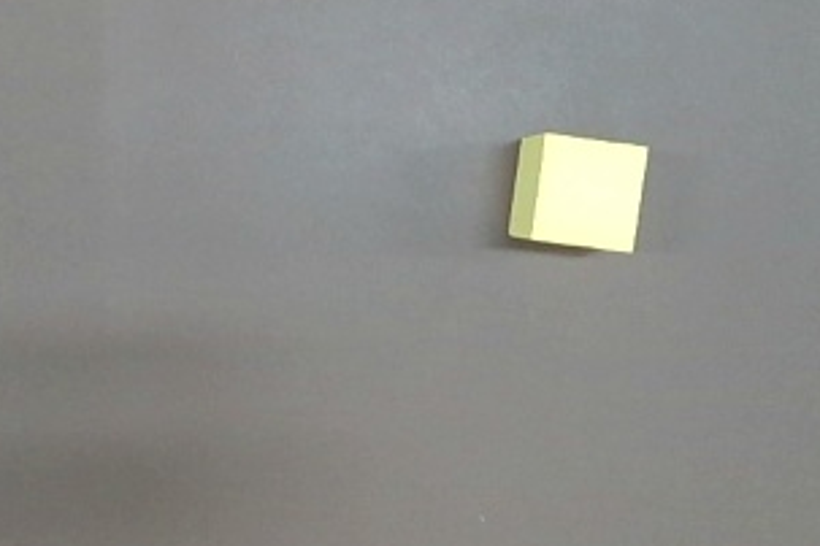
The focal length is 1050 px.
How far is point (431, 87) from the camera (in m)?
0.650
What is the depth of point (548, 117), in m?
0.652
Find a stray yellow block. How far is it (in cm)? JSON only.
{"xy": [575, 187], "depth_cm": 59.5}
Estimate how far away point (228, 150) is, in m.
0.651
